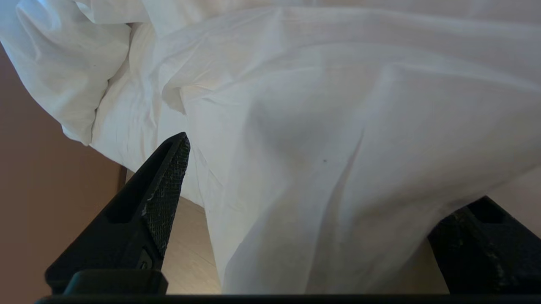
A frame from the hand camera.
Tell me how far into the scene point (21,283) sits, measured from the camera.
143.2 centimetres from the camera.
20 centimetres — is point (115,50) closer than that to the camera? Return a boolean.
false
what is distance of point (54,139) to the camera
Close to 149.9 centimetres.
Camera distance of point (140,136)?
It's 49.2 centimetres away.
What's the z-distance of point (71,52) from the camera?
About 49.0 centimetres.
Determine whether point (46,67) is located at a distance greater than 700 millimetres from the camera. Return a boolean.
false
